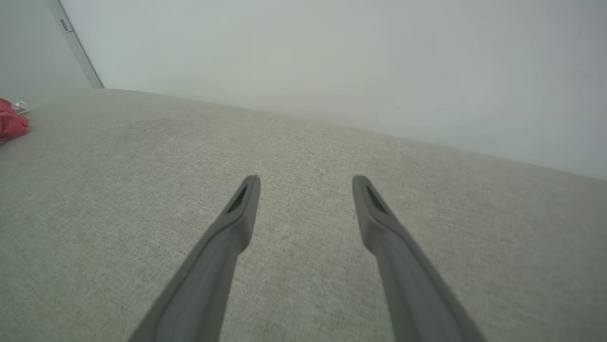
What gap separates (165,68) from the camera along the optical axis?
0.614 meters

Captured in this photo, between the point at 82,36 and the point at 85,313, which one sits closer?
the point at 85,313

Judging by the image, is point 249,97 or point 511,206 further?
point 249,97

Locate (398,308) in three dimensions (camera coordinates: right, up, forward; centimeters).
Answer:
(2.6, -3.8, 6.3)

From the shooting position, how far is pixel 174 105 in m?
0.373

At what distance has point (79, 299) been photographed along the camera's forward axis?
0.131 m

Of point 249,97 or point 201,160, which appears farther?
point 249,97

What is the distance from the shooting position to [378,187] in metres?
0.203

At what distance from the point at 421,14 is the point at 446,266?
369 mm

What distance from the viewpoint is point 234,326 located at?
0.400 feet

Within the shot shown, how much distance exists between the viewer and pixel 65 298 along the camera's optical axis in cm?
13.1

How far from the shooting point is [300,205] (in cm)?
18.7

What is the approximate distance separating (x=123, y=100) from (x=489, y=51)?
1.971 feet

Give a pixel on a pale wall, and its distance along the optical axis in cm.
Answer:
[331, 57], 43.2 cm

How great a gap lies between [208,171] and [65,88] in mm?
853

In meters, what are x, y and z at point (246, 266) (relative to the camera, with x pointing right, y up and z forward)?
(-0.036, -0.063, 0.147)

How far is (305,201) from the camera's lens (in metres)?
0.190

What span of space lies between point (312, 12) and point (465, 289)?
1.463 ft
